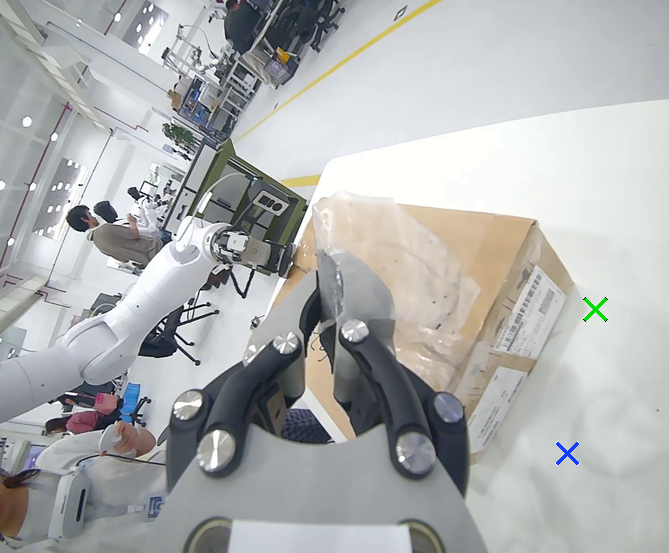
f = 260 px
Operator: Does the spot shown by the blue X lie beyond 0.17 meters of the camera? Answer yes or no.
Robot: Yes.
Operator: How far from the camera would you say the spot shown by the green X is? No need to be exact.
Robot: 0.26 meters.
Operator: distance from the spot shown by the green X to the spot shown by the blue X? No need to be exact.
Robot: 0.15 meters.
